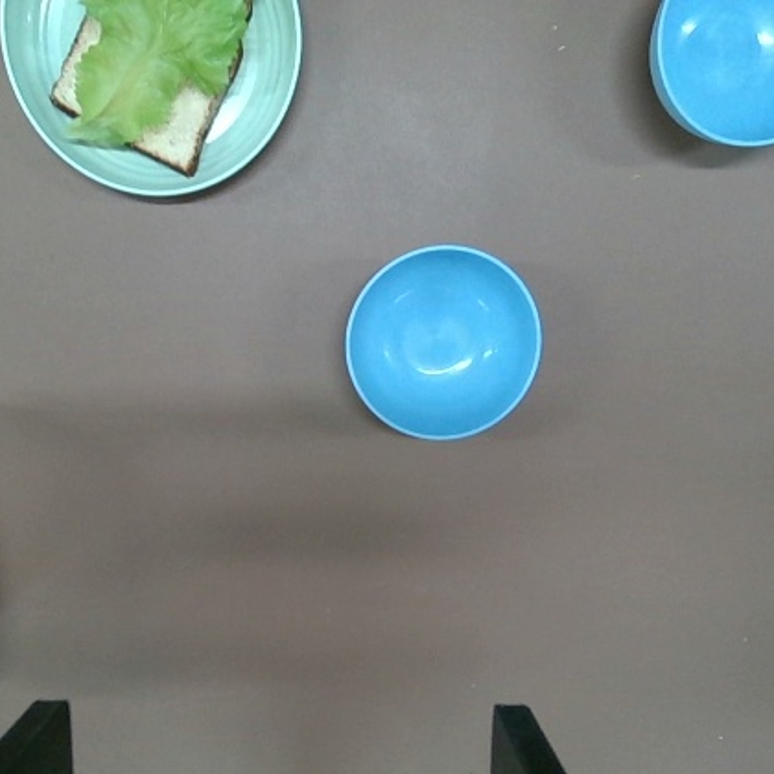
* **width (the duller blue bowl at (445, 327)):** 133 mm.
